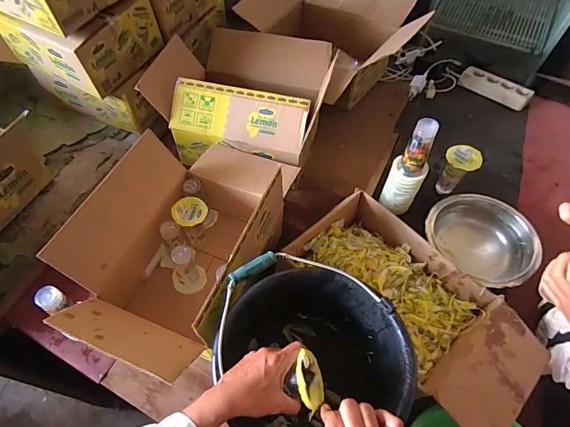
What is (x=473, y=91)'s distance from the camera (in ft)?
3.816

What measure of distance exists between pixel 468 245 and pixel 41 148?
1173 millimetres

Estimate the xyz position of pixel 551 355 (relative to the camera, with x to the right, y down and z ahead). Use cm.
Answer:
(46.1, 25.1, 65.1)

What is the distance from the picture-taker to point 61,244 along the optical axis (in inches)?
22.87

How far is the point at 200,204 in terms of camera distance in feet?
2.478

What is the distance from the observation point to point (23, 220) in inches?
32.05

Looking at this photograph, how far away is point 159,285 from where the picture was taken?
29.99 inches

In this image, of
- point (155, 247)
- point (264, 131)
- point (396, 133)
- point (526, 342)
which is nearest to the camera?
point (526, 342)

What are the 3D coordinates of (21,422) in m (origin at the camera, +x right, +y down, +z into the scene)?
(-0.952, 0.754, 1.150)

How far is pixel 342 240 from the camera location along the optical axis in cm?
75.1

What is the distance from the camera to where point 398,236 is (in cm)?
76.4

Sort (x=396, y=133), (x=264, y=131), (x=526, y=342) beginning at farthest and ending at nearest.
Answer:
(x=396, y=133) → (x=264, y=131) → (x=526, y=342)

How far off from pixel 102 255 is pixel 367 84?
0.884 meters

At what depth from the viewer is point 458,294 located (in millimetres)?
727

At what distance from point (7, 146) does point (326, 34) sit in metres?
0.989

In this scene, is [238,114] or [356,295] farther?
[238,114]

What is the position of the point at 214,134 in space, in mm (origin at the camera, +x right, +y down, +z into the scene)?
(-172, -189, 863)

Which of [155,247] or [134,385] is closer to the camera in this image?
[134,385]

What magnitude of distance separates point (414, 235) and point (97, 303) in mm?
615

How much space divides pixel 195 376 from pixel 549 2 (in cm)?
176.0

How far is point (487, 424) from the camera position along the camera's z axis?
1.837 feet

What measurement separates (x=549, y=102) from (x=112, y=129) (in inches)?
49.22

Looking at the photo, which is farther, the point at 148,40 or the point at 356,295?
the point at 148,40
